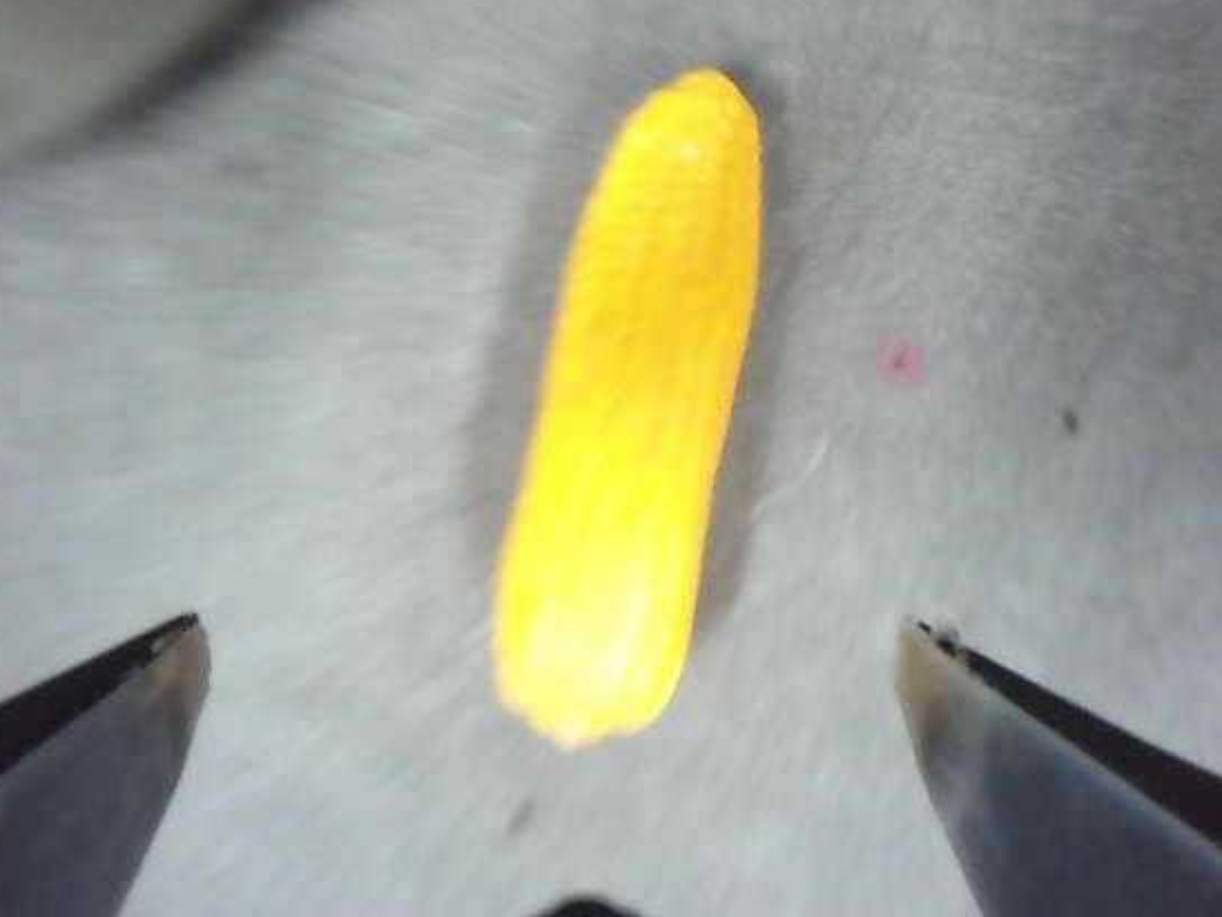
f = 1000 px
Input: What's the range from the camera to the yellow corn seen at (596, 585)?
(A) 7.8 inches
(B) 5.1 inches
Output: A
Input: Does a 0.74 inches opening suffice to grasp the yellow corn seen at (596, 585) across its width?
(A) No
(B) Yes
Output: A
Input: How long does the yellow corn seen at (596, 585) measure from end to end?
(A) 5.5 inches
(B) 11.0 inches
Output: A
